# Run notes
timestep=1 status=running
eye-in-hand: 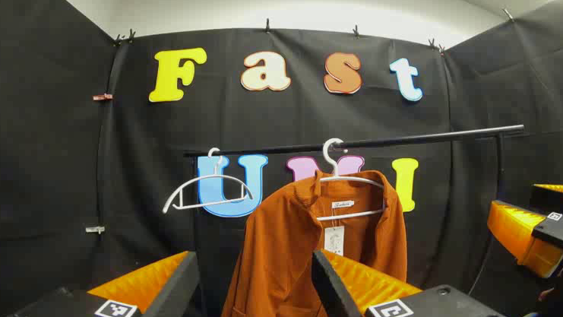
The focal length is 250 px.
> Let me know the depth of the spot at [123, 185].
0.986 m.
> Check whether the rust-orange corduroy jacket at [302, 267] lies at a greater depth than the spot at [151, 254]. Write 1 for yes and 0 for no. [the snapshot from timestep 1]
0
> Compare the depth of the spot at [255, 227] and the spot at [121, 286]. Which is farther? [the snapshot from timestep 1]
The spot at [255, 227].
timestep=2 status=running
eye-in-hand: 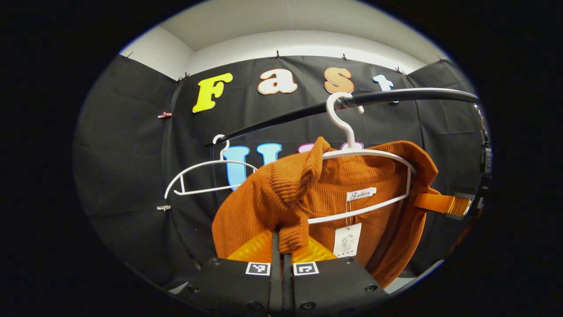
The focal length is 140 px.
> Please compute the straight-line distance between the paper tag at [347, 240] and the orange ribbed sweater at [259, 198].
0.171 m.
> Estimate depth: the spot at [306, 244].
0.095 m.
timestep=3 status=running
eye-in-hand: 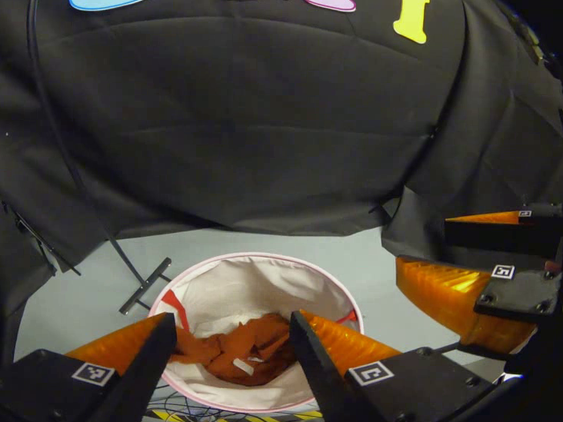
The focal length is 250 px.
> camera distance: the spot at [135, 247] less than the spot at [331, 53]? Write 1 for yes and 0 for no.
0
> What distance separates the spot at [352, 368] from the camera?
0.080 m.
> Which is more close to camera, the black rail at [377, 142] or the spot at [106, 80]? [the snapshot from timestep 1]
The black rail at [377, 142].
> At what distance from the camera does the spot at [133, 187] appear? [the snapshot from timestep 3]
0.663 m.
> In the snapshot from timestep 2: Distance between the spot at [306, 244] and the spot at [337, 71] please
1.043 m.
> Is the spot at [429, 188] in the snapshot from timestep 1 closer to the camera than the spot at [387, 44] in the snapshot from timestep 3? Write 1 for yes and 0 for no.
0
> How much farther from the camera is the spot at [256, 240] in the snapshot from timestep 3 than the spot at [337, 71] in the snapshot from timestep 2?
0.424 m.
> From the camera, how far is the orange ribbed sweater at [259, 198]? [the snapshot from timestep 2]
0.136 m.
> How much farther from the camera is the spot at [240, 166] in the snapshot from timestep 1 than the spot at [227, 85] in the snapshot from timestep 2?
0.306 m.
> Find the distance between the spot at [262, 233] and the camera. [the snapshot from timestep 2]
0.119 m.
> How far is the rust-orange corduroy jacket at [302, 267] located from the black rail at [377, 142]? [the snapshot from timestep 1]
0.345 m.
